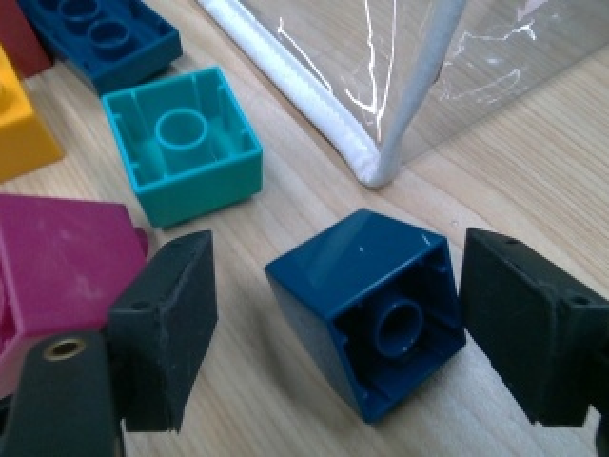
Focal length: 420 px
Question: Estimate depth: the dark blue brick at (x=368, y=311).
Answer: 3.2 inches

Question: Kindly provide the distance between the surface at (x=21, y=149) and the surface at (x=210, y=145).
Answer: 2.1 inches

